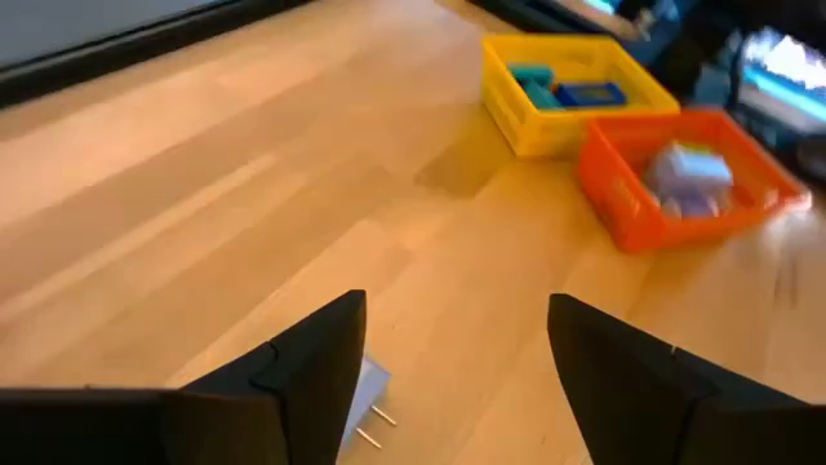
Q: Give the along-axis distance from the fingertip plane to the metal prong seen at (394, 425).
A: 7.7 centimeters
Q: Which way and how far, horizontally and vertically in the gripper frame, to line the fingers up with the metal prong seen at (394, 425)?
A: 2.2 centimeters left / 11.4 centimeters down
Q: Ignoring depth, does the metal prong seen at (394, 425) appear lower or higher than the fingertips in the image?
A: lower
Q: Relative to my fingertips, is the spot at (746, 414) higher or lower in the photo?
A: lower
